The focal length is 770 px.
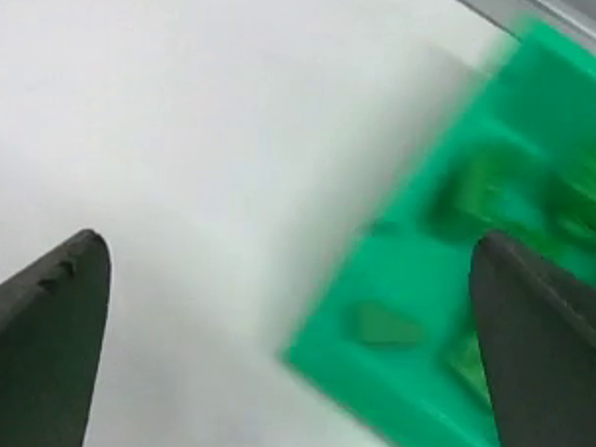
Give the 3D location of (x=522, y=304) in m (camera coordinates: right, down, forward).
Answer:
(0.034, 0.012, 0.118)

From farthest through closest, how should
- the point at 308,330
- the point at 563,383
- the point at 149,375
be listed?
the point at 149,375 → the point at 308,330 → the point at 563,383

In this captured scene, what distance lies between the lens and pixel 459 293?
375 mm

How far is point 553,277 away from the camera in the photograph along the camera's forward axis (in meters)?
0.118

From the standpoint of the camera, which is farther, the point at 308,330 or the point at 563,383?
the point at 308,330

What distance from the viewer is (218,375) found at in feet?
1.169

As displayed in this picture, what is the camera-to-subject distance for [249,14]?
1.353ft

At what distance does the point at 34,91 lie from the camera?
0.388m

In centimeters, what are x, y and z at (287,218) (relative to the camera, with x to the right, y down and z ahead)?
(-0.5, -0.3, 38.0)

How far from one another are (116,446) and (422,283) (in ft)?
0.512

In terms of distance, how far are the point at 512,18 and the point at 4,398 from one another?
400 millimetres

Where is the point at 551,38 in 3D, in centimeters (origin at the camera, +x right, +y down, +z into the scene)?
(11.2, -8.2, 33.3)

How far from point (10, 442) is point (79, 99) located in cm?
31.2

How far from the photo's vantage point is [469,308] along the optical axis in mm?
373

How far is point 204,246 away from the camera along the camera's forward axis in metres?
0.373

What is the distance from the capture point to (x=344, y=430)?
1.163 ft

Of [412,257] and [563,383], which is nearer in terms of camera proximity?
[563,383]

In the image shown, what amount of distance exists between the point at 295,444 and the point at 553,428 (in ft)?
0.840

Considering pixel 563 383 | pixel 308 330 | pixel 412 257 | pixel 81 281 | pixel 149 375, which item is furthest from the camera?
pixel 412 257

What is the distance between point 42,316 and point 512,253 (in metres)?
0.075

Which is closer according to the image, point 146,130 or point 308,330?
point 308,330

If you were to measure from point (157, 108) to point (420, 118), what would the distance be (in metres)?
0.137

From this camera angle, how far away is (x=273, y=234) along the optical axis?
0.377m
